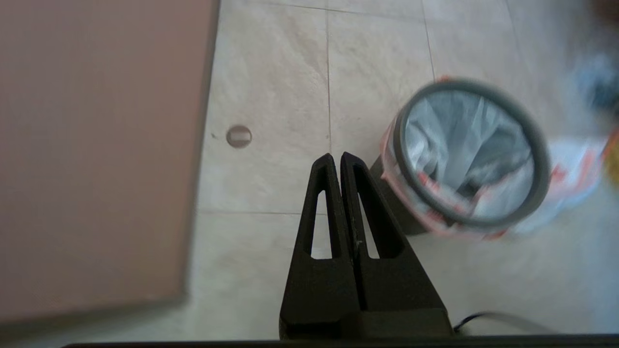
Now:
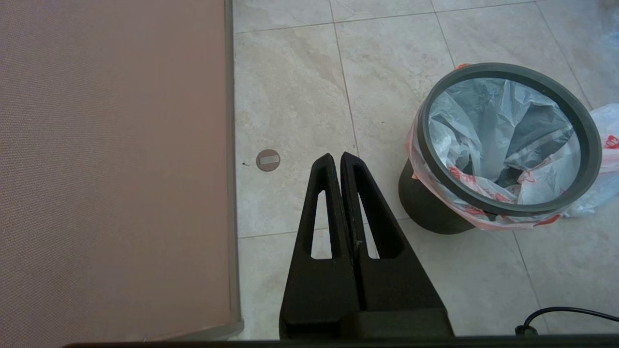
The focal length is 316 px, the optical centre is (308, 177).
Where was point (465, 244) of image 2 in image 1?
[417, 247]
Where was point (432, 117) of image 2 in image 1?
[410, 122]
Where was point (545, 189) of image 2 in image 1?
[498, 205]
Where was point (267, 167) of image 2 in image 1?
[237, 144]
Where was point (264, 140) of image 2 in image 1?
[238, 115]
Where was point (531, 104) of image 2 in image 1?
[499, 125]
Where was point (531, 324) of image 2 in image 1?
[465, 325]
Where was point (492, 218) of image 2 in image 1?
[449, 225]
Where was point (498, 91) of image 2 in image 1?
[472, 107]
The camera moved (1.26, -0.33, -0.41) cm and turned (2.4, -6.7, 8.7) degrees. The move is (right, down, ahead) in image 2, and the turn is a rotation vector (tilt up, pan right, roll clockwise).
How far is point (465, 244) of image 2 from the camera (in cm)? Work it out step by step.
Match in image 1: (417, 247)
Lens distortion: small
Without the rotation = (417, 247) rotated by (-2.4, 6.7, -8.7) degrees = (473, 244)
Disparity in x = 473 - 465 = 8 px, too small to triangulate
Depth: about 67.5 cm
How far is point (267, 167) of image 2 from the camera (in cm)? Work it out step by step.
Match in image 1: (237, 144)
Lens distortion: small
Without the rotation = (237, 144) rotated by (-2.4, 6.7, -8.7) degrees = (272, 166)
Disparity in x = 272 - 267 = 5 px, too small to triangulate
Depth: about 76.3 cm
